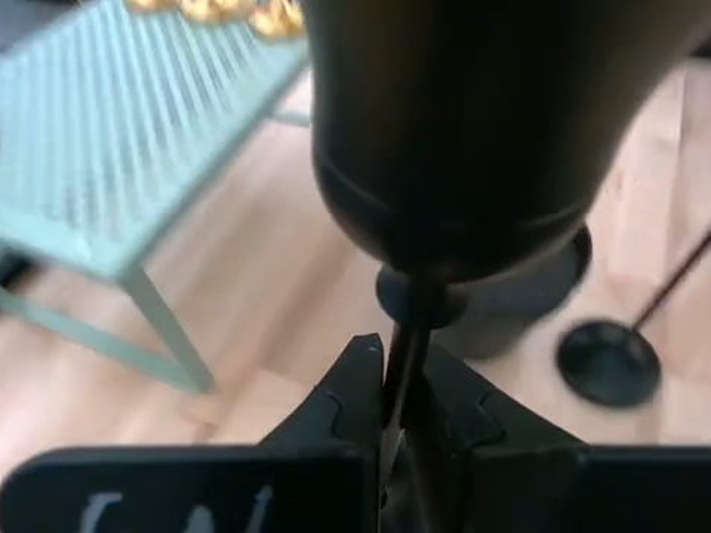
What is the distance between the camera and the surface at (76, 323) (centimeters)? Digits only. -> 39.7
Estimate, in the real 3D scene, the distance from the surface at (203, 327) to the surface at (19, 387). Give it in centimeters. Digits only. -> 14.5
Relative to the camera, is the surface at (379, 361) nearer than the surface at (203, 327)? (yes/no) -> yes
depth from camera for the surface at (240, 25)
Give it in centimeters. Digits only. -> 38.4
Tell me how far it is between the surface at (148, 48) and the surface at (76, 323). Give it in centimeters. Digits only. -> 23.2
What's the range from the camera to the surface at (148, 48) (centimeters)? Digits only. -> 37.1
